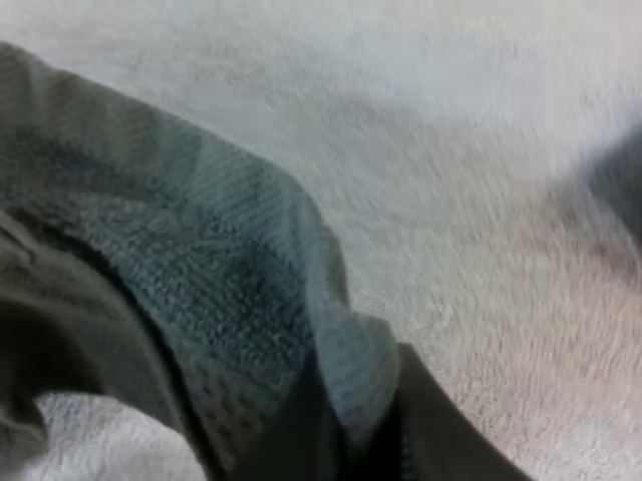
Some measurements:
Question: Does the camera see pixel (250,34) from a shorter distance than pixel (602,371)? True or false?
Answer: false

Question: Estimate the camera's range to pixel (441,255).
Answer: ~28.2 cm

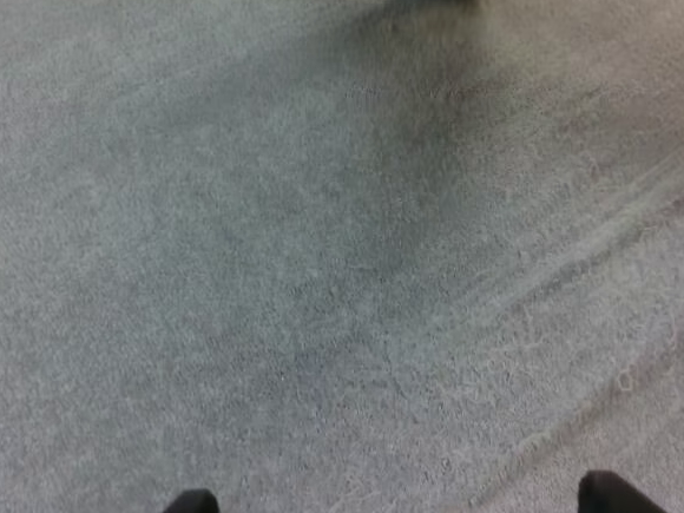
Question: Does the camera see pixel (52,123) from a shorter distance than pixel (34,379)? True or false?
Answer: false

Question: Estimate the camera's range to pixel (123,372).
Answer: ~34.9 cm

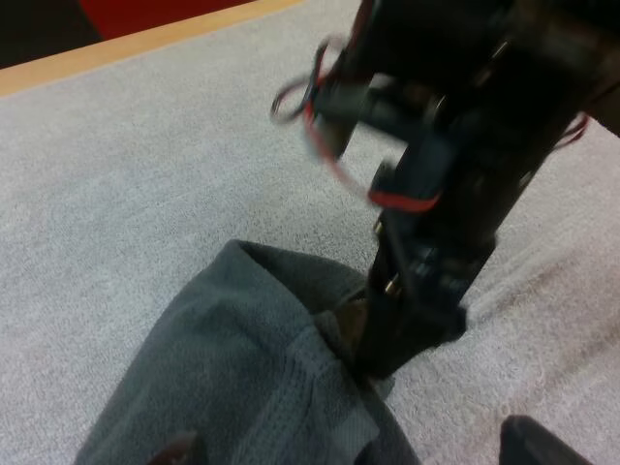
Question: Does the camera see pixel (540,237) from a shorter distance than pixel (442,352)? True or false?
Answer: false

Question: Estimate the camera's range to pixel (95,137).
Answer: ~56.1 cm

